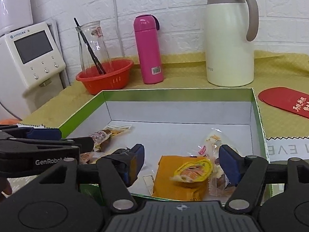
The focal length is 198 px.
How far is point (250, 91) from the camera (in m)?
0.299
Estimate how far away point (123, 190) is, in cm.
6.4
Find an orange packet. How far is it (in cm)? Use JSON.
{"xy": [170, 183], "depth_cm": 18.6}
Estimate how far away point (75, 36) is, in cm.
65.6
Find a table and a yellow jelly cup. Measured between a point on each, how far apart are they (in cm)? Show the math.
Table: at (287, 64), depth ≈ 52.1 cm
Yellow jelly cup: at (192, 170), depth ≈ 18.5 cm
Offset across the image ≈ 34.7 cm
Depth offset = 52.1 - 18.5 = 33.6 cm
Total distance = √(offset across the image² + depth offset²) = √(34.7² + 33.6²) = 48.3 cm
